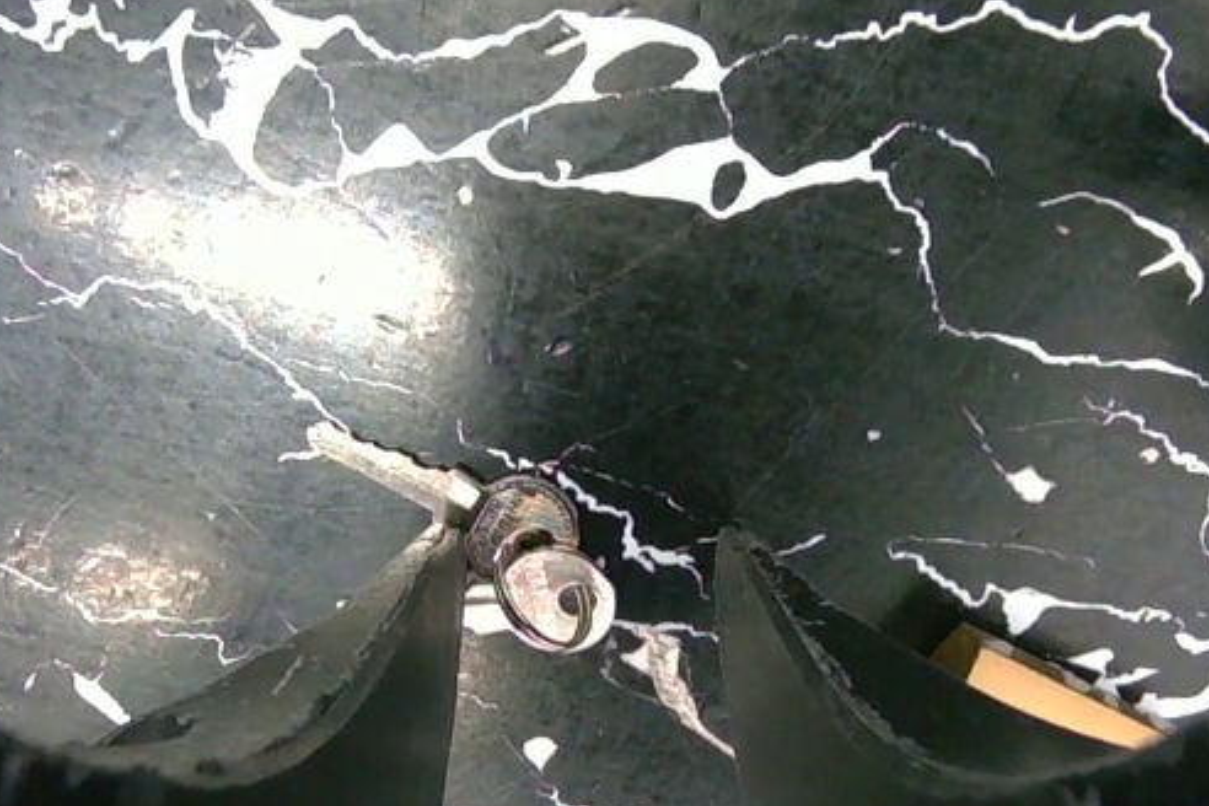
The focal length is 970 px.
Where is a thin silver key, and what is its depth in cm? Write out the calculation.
Position in the image: (441, 490)
Endpoints: (314, 428), (476, 509)
Apparent span = √((476 − 314)² + (509 − 428)²) = 181 px
Physical span ≈ 2.8 cm
Depth = focal length × physical span / apparent span = 970 × 2.8 / 181 = 15.0 cm
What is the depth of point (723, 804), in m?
0.165
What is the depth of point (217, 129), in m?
0.137
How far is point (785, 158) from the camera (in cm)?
13.7
